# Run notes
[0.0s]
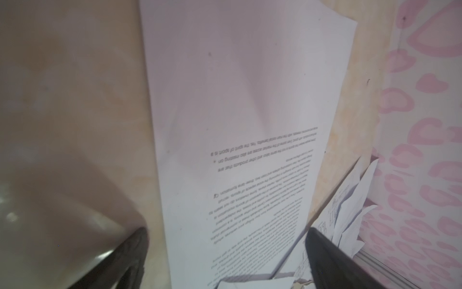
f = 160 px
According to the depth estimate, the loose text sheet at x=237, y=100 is 10.9 cm from the camera.
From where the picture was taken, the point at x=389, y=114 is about 35.4 cm away.
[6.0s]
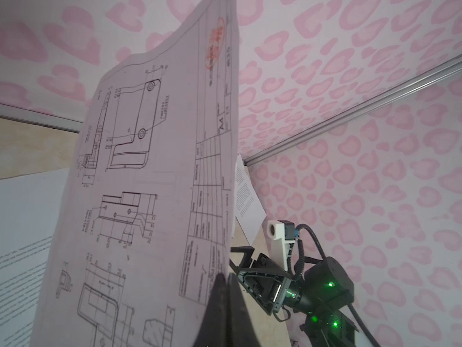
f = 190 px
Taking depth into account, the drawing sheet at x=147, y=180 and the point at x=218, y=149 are 5.9 cm apart.
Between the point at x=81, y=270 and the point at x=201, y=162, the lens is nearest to the point at x=201, y=162.
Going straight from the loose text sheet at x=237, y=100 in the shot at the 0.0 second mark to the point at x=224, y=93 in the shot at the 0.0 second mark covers 1.2 cm.
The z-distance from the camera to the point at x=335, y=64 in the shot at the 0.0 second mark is 17.3 cm.
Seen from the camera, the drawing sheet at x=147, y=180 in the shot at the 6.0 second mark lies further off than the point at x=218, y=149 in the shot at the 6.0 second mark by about 2.7 cm.
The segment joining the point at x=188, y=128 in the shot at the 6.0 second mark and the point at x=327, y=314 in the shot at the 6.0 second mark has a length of 41.4 cm.
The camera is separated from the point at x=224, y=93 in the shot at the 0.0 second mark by 10.1 cm.
